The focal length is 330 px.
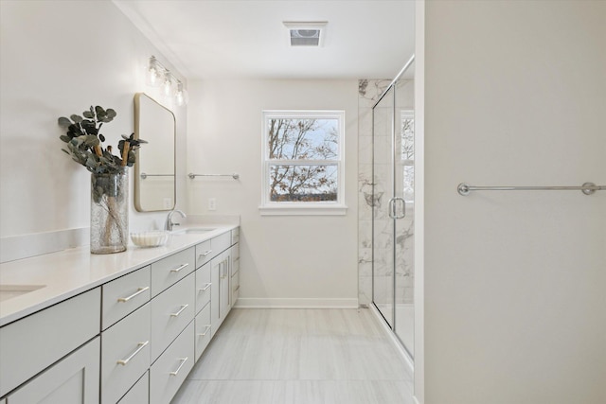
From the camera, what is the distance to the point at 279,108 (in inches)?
132

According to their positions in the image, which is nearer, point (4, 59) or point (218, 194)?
point (4, 59)

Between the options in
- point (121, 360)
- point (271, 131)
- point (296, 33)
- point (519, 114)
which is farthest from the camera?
point (271, 131)

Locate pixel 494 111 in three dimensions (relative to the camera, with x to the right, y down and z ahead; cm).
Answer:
(91, -43, 155)

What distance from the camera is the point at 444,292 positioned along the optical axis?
1.54 metres

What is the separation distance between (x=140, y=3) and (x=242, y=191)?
1.77 meters

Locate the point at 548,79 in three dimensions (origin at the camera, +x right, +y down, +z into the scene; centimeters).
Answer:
(118, -59, 156)

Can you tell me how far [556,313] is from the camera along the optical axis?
1560 millimetres

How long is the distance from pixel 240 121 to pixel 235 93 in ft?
0.97

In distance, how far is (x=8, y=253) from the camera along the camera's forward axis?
52.4 inches

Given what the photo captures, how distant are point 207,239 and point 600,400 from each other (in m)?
2.28

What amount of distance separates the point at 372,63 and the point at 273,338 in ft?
8.34

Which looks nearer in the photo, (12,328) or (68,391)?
(12,328)

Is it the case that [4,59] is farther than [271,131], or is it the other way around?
[271,131]

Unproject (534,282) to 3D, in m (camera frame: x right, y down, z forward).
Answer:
(1.11, 0.38, 1.56)

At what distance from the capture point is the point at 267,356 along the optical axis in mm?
2312

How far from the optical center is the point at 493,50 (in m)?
1.54

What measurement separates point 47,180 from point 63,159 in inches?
5.7

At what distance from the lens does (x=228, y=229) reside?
2859 millimetres

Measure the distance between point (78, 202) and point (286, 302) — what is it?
84.9 inches

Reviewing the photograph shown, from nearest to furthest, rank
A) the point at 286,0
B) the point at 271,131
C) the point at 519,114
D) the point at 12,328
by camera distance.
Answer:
1. the point at 12,328
2. the point at 519,114
3. the point at 286,0
4. the point at 271,131

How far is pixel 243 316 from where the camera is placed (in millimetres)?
3094

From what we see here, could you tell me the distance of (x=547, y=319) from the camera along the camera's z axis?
1561 millimetres
